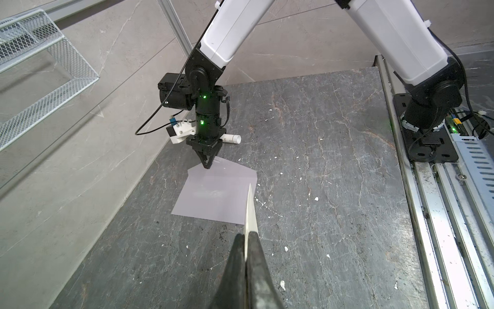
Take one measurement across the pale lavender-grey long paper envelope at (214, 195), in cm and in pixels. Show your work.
Actual size ~ 16.2 cm
Opposite edges: (207, 219), (225, 159)
Apparent size = sqrt((225 - 207)**2 + (219 - 159)**2) = 63 px
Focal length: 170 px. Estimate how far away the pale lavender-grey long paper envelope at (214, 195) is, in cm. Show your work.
Distance from the camera = focal length * actual size / apparent size = 170 * 16.2 / 63 = 43.7 cm
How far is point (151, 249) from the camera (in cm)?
41.0
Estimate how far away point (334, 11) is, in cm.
54.4
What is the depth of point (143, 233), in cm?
44.4
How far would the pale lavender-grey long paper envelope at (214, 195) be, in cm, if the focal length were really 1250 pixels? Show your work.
Distance from the camera = focal length * actual size / apparent size = 1250 * 16.2 / 63 = 321.4 cm
